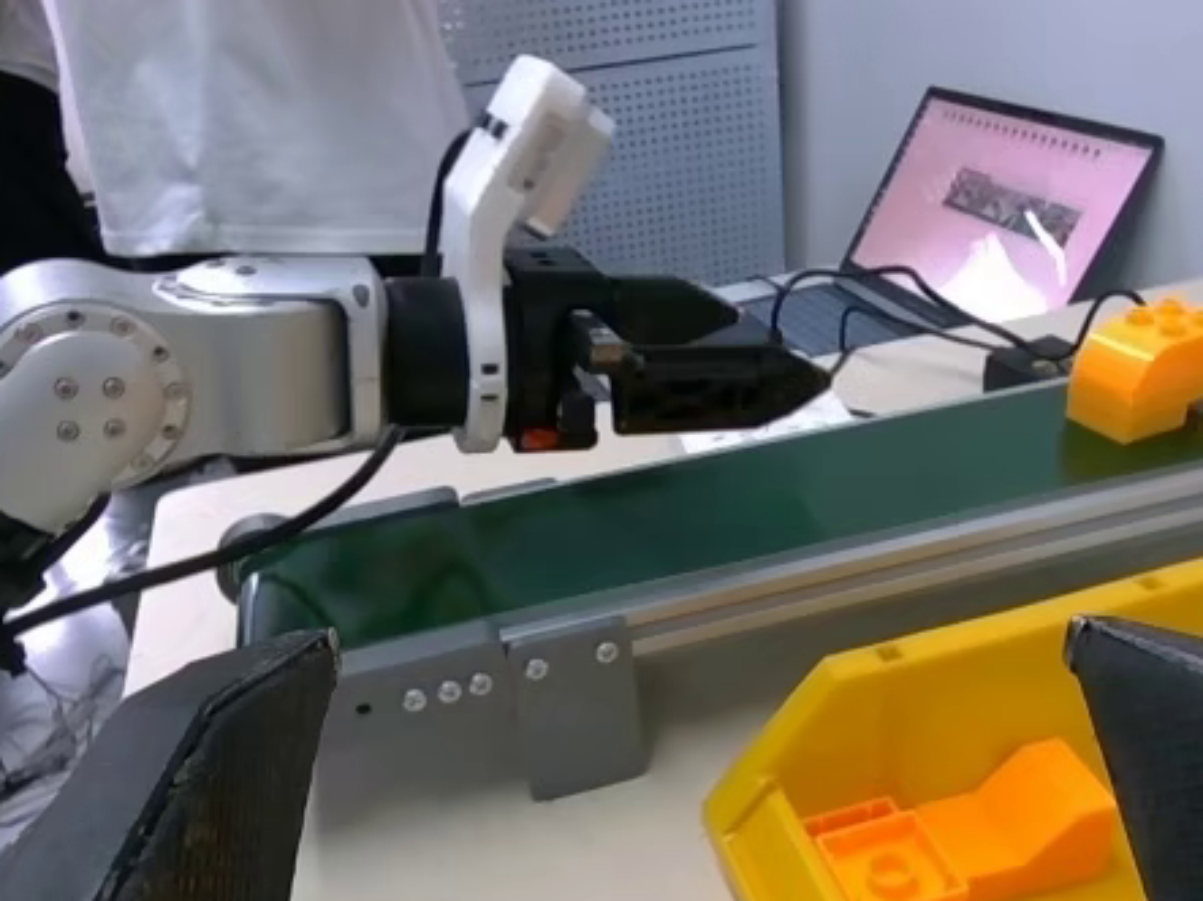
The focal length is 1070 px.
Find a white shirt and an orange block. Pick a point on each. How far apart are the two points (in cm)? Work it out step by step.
White shirt: pixel (259, 80), depth ≈ 92.5 cm
Orange block: pixel (1169, 356), depth ≈ 37.1 cm
Difference in the image plane ≈ 60.5 cm
Depth difference = 92.5 − 37.1 = 55.4 cm
Distance = √(difference in the image plane² + depth difference²) = √(60.5² + 55.4²) = 82.0 cm
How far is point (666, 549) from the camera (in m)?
0.358
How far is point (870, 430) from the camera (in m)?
0.415
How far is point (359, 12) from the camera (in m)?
0.923
